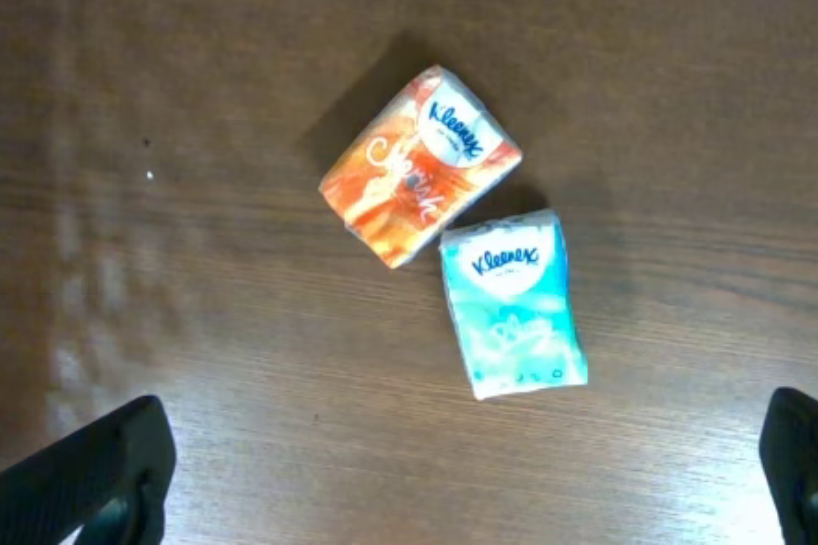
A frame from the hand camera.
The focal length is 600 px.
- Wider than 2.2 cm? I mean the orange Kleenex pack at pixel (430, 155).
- Yes
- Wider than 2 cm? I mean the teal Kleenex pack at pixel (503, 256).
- Yes
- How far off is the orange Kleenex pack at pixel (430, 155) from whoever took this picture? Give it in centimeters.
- It's about 25.2 cm away.
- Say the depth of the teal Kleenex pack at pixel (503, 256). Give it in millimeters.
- It's about 252 mm away.
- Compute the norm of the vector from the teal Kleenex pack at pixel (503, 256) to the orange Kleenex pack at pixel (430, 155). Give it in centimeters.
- 5.3 cm
